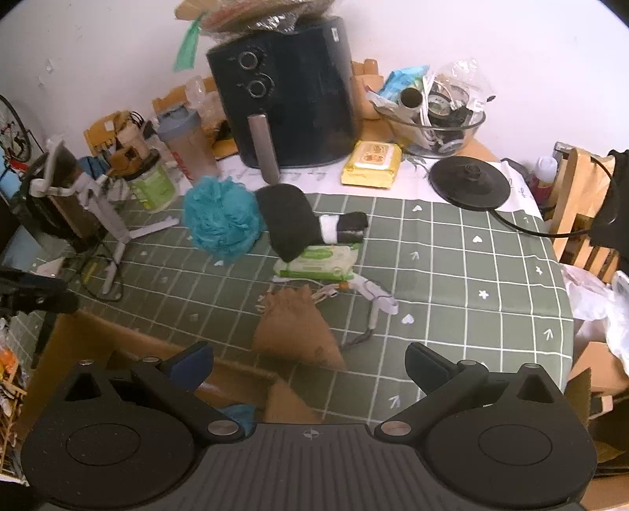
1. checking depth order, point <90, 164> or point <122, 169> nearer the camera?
point <122, 169>
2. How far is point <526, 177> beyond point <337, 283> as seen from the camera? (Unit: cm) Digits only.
22.0
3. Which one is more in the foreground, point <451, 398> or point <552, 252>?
point <451, 398>
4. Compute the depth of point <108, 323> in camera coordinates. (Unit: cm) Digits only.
20.9
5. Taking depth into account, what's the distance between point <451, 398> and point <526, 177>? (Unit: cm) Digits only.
82.8
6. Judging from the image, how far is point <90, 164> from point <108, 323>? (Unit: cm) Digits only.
131.2
